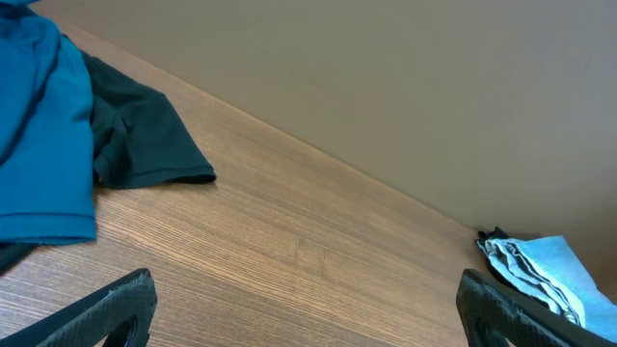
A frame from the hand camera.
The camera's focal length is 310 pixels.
> Scanning the photo from its left edge to its right, does the centre come after or before the deep-blue garment at pixel (45, 92)?
a) before
b) after
b
> Would someone who claims the black garment at pixel (148, 154) lies left of the image centre be mistaken?
a) no
b) yes
a
